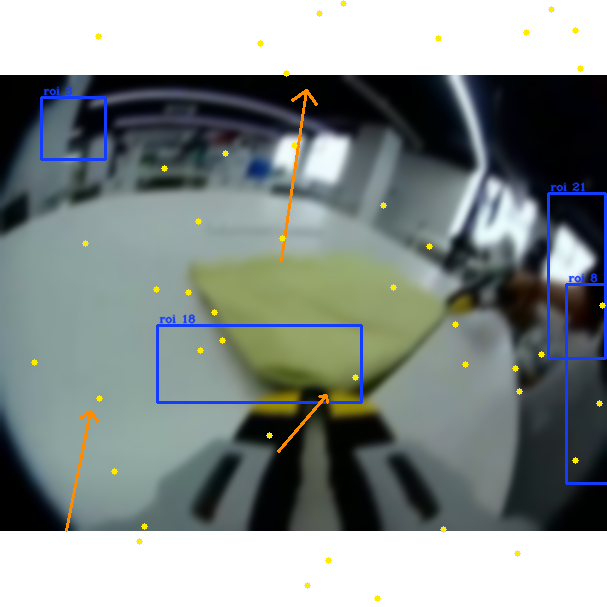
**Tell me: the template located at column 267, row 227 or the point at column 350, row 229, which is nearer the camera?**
the template located at column 267, row 227

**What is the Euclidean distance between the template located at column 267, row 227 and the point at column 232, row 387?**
around 39.6 cm

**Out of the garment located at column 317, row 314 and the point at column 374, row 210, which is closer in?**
the garment located at column 317, row 314

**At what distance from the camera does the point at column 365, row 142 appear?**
around 351.1 cm

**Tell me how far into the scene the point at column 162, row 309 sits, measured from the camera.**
around 17.0 cm

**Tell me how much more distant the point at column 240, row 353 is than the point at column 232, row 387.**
around 2.7 cm

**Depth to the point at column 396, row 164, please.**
around 415.3 cm

